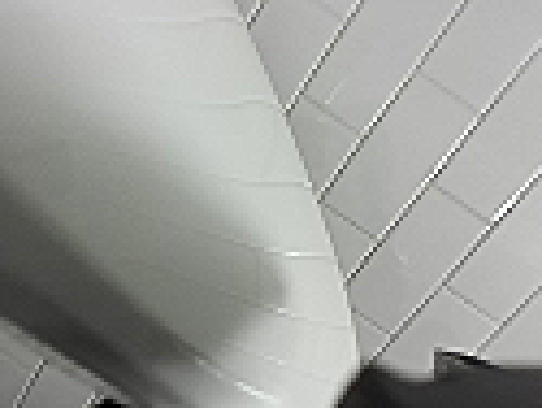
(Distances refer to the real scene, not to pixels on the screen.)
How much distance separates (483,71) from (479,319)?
8.98 inches

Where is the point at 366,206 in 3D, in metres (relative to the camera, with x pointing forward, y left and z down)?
(0.376, -0.089, 0.002)

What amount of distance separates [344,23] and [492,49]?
12.6 cm

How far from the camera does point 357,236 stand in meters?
0.382

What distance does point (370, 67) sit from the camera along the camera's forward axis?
35.6 cm

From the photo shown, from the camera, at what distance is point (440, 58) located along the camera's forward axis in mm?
353

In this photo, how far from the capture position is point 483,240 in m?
0.376

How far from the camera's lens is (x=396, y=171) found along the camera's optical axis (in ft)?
1.213

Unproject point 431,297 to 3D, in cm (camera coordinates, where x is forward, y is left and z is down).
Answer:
(38.8, -15.5, 9.1)

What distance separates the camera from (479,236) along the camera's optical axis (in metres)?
0.375

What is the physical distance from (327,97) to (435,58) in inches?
3.80

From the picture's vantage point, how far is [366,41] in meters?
0.353

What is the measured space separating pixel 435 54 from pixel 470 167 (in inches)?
4.10

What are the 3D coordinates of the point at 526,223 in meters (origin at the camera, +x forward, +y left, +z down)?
(0.371, -0.231, 0.018)

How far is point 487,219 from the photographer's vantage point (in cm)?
37.3

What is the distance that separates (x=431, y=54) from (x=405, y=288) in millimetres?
215

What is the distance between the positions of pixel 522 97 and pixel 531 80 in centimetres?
1.5

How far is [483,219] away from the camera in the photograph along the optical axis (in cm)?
37.3
